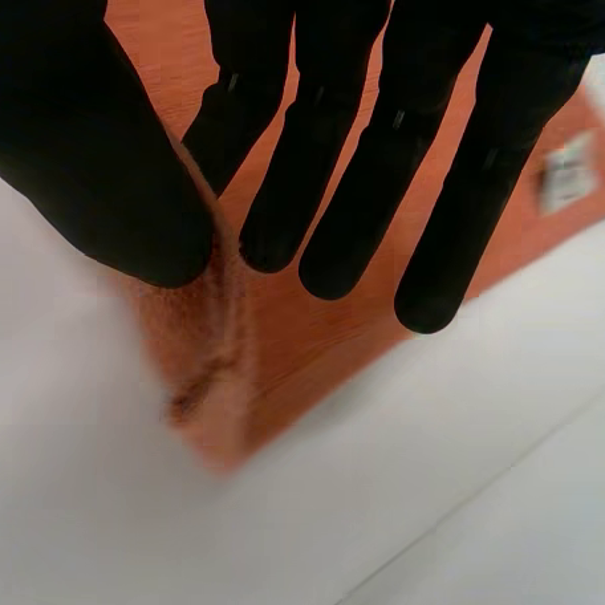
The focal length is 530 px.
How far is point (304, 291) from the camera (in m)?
0.222
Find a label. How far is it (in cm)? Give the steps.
Location: (565, 171)
Opposite edges: (553, 151), (578, 198)
Size in the image = sqrt((578 - 553)**2 + (198 - 151)**2) = 53 px
Actual size ~ 3.0 cm
Distance = focal length * actual size / size in the image = 530 * 3.0 / 53 = 30.0 cm
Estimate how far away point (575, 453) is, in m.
0.239
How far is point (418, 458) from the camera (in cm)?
21.7
